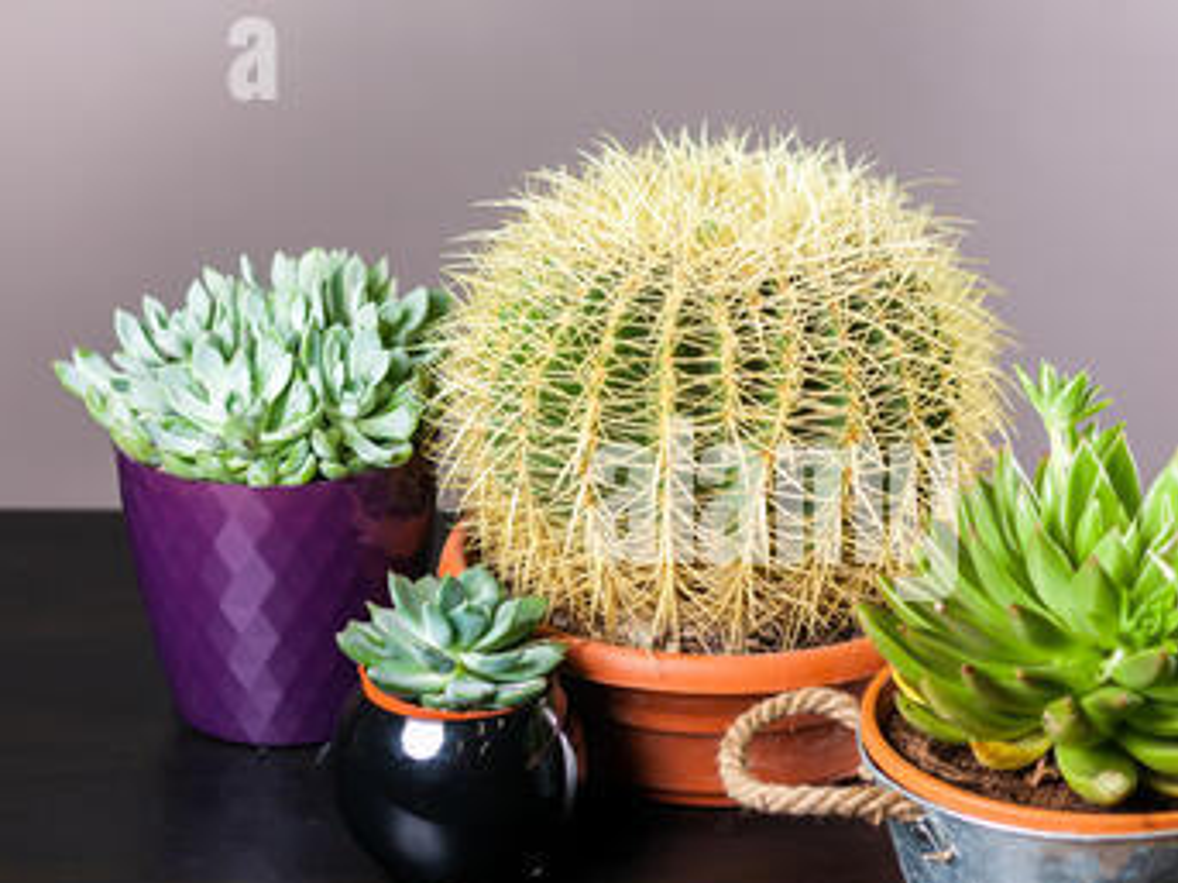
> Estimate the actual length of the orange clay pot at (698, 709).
Roughly 167mm.
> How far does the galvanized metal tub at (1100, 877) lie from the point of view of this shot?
Roughly 1021mm.
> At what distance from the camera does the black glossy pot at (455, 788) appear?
Roughly 1085mm.
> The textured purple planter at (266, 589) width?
Roughly 130mm.
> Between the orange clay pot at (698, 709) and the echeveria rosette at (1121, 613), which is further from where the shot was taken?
The orange clay pot.
